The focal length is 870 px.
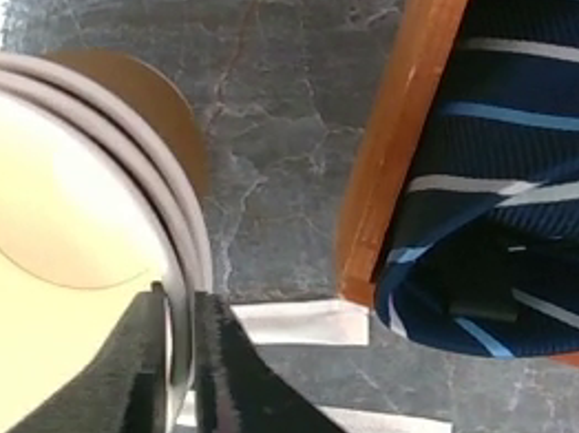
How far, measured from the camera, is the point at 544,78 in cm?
18.5

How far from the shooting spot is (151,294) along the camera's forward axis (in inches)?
5.44

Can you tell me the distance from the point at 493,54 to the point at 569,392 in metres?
0.126

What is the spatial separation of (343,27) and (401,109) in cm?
5.1

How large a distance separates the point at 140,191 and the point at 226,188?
11.5 cm

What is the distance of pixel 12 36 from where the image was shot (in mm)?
246

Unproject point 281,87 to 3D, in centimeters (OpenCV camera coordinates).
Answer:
(-0.3, -3.7, 24.8)

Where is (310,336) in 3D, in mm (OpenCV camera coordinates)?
(6, 37, 272)

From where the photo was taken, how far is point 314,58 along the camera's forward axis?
0.245 meters

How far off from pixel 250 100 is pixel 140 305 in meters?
0.127

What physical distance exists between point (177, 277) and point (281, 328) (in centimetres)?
12.8

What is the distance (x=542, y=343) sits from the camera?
0.674 feet

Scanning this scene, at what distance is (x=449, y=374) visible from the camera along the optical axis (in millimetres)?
277

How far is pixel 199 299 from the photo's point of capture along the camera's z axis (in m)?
0.138

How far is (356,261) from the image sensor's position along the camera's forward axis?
0.212 m

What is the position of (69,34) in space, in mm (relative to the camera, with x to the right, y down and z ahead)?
(-64, -53, 245)

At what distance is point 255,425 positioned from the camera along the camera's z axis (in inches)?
3.51

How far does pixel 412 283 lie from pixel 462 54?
5.5 cm
